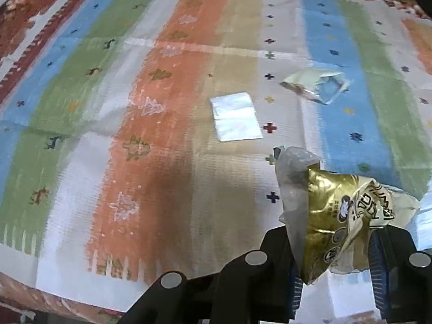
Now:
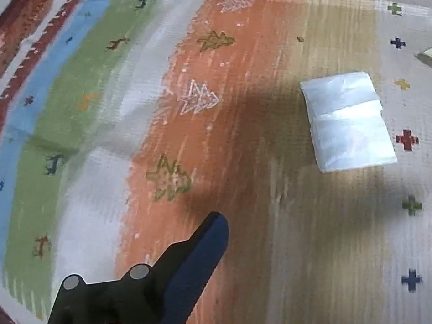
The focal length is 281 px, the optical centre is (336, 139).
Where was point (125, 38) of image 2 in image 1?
[98, 68]
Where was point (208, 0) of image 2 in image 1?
[153, 48]
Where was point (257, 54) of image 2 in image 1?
[185, 84]
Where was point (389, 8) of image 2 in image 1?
[266, 55]
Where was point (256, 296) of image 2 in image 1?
[185, 206]
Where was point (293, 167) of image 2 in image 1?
[205, 141]
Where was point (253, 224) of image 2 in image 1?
[184, 169]
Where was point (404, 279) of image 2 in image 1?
[268, 196]
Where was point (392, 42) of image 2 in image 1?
[266, 76]
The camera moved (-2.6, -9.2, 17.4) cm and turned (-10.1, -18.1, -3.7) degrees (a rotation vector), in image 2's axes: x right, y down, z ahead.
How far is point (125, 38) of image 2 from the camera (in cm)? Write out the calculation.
In image 1: (98, 68)
Lens distortion: too large to triangulate
Depth by eye ≈ 25.2 cm
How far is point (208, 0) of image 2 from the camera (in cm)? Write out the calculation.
In image 1: (153, 48)
Lens distortion: too large to triangulate
Depth by eye ≈ 29.0 cm
